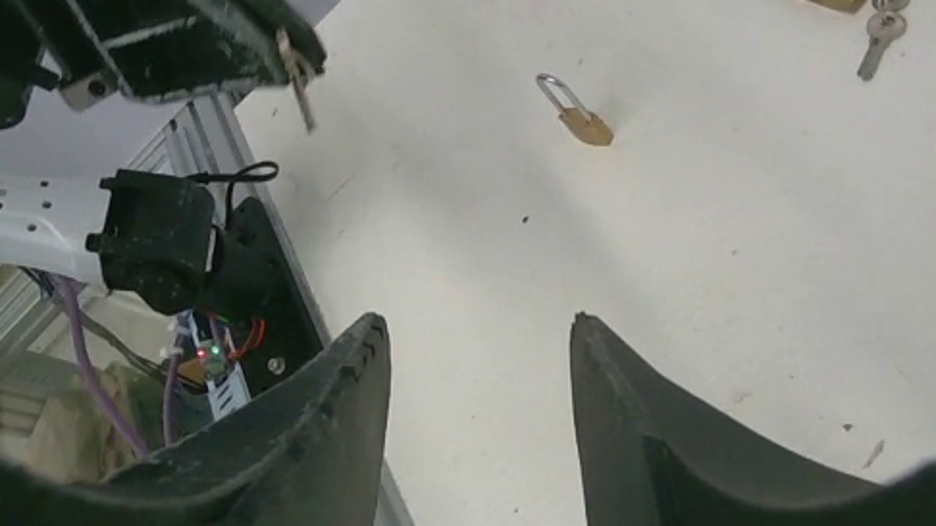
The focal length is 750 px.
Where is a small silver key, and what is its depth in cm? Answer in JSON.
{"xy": [884, 27], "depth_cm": 42.5}
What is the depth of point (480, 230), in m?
0.527
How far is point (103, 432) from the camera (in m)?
0.956
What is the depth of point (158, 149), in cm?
81.8
